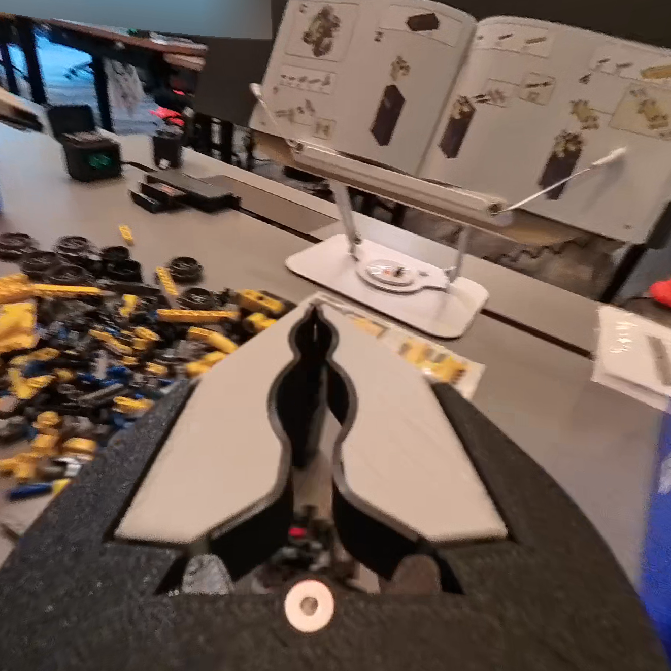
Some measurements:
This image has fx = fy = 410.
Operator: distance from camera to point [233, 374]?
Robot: about 10 centimetres
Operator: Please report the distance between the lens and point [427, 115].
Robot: about 36 centimetres
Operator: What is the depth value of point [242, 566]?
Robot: about 7 centimetres
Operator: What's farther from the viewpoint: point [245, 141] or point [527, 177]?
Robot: point [245, 141]
